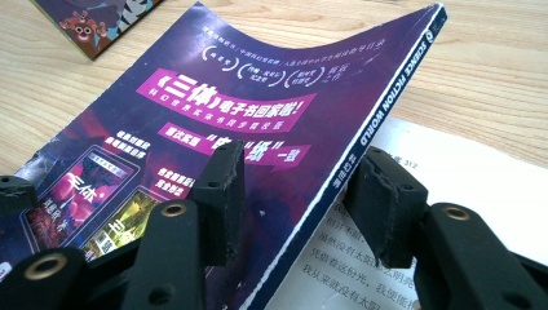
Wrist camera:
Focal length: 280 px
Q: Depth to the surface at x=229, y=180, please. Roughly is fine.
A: 8cm
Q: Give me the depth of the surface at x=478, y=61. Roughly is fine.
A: 18cm
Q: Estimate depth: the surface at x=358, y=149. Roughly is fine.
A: 8cm
